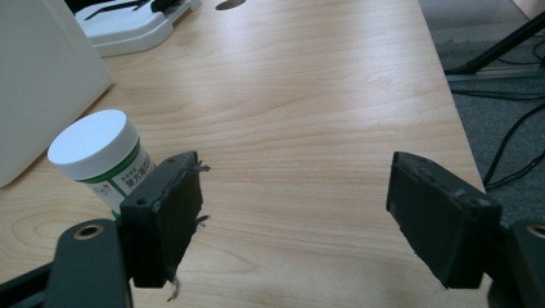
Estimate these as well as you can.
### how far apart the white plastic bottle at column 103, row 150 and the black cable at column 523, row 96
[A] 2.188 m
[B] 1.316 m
B

